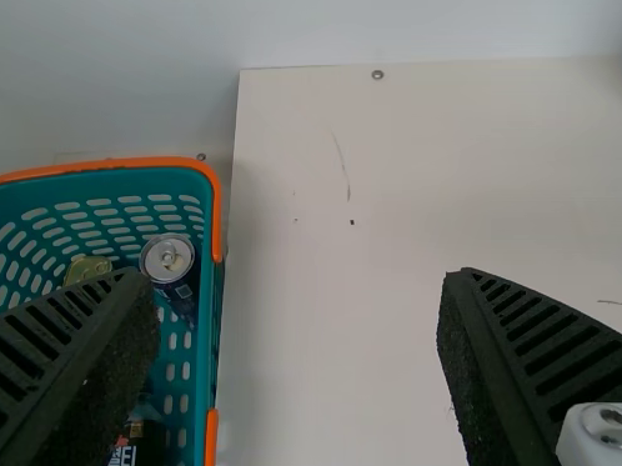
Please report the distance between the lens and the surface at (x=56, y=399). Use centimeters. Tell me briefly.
Maybe 7.8 cm.
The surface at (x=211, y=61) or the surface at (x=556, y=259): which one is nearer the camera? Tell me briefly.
Should be the surface at (x=556, y=259).
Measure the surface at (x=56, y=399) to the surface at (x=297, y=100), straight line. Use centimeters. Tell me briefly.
Approximately 53.1 cm.
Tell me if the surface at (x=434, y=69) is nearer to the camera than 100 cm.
Yes.
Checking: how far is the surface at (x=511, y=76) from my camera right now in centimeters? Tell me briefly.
I'd estimate 57.5 cm.
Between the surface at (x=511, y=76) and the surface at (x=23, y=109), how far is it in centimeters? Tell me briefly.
approx 62.6 cm
